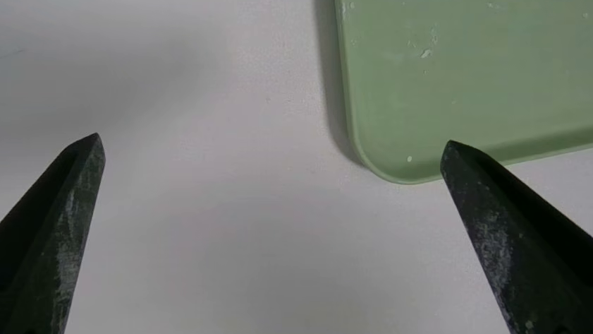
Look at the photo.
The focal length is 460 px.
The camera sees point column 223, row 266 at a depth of 24 centimetres.
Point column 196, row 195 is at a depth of 22 centimetres.
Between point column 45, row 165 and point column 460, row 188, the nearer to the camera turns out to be point column 460, row 188.
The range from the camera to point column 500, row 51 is 25 centimetres.
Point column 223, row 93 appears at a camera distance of 22 centimetres.
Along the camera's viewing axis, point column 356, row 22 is 22 centimetres out.
